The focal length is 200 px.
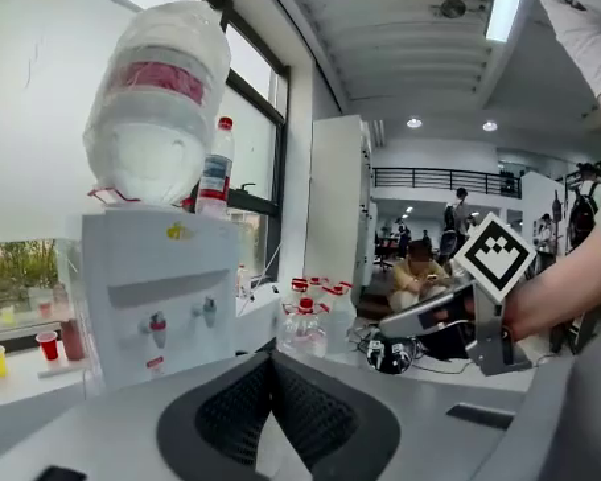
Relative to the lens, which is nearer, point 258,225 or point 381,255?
point 258,225

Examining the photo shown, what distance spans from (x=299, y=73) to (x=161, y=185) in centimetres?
205.2

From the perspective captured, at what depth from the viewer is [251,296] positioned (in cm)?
121.8

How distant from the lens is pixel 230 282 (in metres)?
0.406

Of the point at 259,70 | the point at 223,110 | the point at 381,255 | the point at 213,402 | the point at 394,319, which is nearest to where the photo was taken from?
the point at 213,402

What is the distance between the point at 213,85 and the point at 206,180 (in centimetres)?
22.7

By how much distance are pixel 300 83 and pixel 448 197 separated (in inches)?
230.33

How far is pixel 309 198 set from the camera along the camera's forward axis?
1606mm

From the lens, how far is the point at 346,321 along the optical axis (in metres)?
1.145

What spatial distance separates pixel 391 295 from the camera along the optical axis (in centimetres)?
180.1

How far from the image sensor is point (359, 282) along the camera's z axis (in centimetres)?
189.9

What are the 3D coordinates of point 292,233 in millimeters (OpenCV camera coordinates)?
(-64, -61, 1665)

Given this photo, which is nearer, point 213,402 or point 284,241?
point 213,402

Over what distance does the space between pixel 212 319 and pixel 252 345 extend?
0.831 metres

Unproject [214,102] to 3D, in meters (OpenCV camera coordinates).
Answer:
(-0.181, -0.318, 0.380)

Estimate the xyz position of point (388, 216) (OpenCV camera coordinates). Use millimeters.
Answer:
(2831, -794, 6305)

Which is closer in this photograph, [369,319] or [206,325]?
[206,325]

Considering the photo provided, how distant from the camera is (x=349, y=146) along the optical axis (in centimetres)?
146.4

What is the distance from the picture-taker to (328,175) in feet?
5.054

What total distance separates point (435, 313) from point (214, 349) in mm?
413

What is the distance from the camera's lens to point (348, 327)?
45.82 inches

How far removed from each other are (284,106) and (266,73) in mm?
358

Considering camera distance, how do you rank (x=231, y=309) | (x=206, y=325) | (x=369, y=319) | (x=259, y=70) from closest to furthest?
(x=206, y=325)
(x=231, y=309)
(x=259, y=70)
(x=369, y=319)
